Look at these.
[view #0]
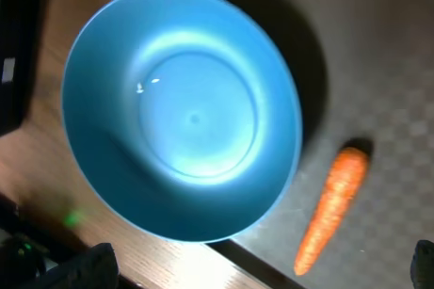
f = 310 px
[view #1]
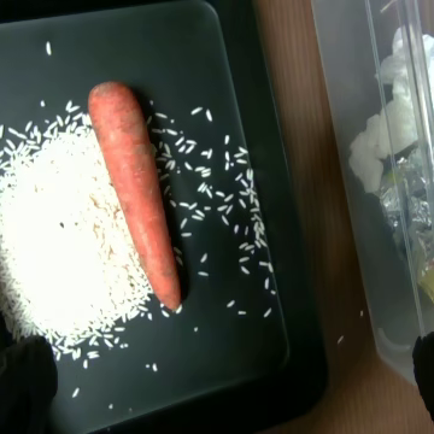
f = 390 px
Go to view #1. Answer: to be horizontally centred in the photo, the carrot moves right.
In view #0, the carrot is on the right.
